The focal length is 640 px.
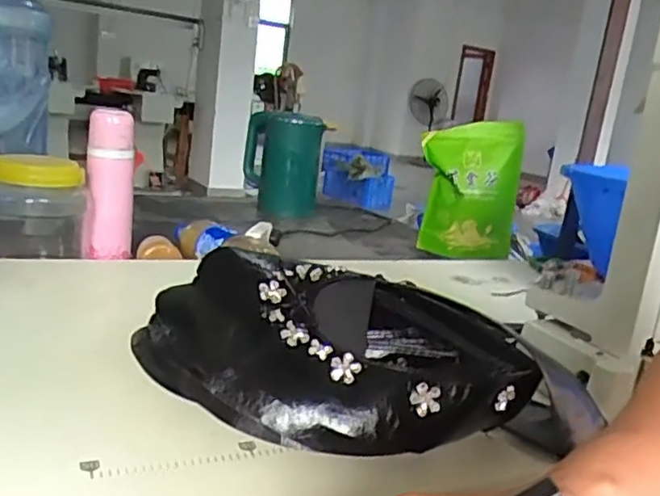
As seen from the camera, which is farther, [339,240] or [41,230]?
[339,240]

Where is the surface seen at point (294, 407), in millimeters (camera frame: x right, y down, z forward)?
(-24, 105, 425)

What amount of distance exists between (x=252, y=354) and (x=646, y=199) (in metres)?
0.341

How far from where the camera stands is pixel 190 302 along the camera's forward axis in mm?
477

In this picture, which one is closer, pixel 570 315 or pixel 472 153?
pixel 570 315

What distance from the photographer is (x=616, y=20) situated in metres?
0.966

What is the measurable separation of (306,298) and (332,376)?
0.068m

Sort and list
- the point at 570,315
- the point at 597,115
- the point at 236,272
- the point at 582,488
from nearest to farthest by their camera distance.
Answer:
the point at 582,488
the point at 236,272
the point at 570,315
the point at 597,115

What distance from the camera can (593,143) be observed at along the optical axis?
3.452ft

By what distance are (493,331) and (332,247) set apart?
80.5cm

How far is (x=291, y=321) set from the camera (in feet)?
1.472

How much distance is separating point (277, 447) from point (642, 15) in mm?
881

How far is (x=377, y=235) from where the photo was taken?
4.572 feet

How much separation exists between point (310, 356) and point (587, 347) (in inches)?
11.00

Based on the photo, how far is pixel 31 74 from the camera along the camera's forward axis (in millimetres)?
1110

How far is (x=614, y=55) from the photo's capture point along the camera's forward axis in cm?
98.8

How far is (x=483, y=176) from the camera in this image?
1.233 m

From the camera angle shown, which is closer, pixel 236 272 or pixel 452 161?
pixel 236 272

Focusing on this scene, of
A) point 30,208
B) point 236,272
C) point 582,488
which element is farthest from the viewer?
point 30,208

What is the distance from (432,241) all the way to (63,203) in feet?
2.342

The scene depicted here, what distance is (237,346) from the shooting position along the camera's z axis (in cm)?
45.0

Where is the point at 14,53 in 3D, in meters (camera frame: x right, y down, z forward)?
(-0.510, -0.314, 1.043)

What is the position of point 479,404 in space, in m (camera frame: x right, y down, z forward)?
(0.102, 0.106, 0.438)
